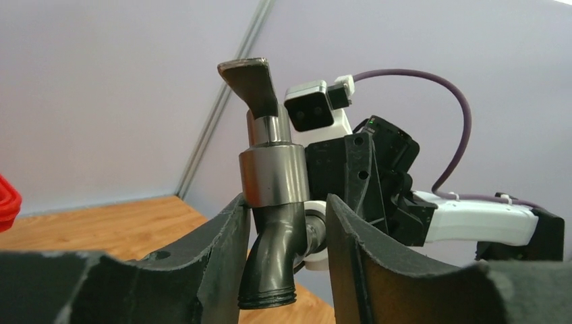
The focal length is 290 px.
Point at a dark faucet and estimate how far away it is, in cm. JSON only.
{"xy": [291, 237], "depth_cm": 11.9}
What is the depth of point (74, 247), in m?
0.55
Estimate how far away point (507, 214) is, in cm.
39.9
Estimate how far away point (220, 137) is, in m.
0.97
